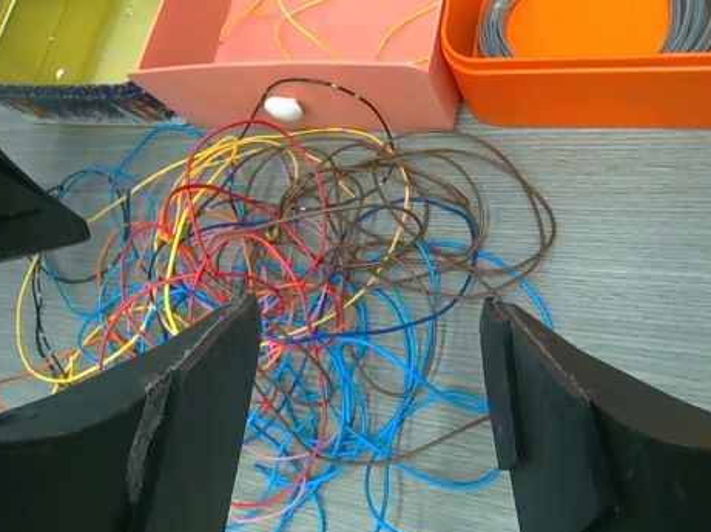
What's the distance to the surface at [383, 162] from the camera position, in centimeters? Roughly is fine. ~34 cm.
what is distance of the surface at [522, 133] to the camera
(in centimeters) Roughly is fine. ~32 cm.
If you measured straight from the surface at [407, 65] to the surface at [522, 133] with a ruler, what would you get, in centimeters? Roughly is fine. ~8 cm.
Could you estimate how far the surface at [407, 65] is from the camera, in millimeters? ~276 mm.
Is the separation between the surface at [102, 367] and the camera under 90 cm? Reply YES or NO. YES.
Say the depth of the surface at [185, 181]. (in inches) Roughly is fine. ~15 in.
